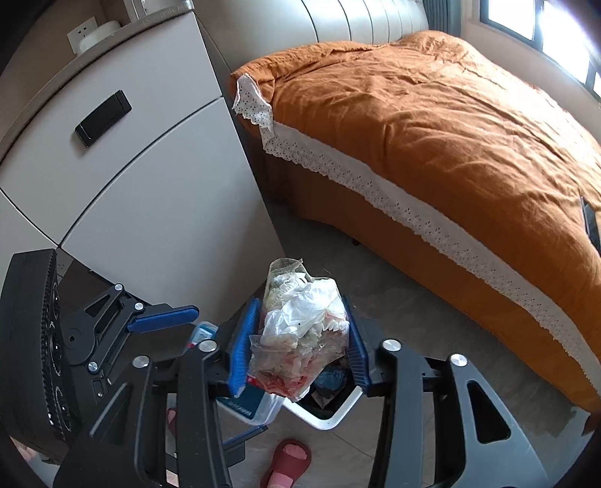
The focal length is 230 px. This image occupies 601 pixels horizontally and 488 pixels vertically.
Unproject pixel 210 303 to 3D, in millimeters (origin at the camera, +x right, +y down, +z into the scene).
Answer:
(-224, 141, 536)

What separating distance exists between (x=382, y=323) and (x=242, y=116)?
69.4 cm

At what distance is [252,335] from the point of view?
0.091 m

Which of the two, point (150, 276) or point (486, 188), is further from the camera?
point (150, 276)

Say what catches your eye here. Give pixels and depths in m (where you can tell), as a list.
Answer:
- box (255, 407)
- red slipper (289, 466)
- white drawer cabinet (132, 169): 0.236 m
- orange cover (451, 131): 0.329 m

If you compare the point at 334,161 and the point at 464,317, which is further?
the point at 464,317

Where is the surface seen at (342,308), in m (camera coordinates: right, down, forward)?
(0.018, 0.027, 0.096)

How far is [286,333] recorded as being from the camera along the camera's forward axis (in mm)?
81

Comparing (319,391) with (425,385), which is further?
(319,391)

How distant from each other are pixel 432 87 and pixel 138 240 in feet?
2.431

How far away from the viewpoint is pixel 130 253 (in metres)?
0.297

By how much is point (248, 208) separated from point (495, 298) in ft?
1.905

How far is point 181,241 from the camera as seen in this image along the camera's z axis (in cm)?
37.5

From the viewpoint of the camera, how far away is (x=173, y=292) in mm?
416

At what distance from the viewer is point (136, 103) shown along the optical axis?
7.37 inches

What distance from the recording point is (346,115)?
0.388 meters

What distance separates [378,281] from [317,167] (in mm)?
433

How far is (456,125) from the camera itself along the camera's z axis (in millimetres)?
336
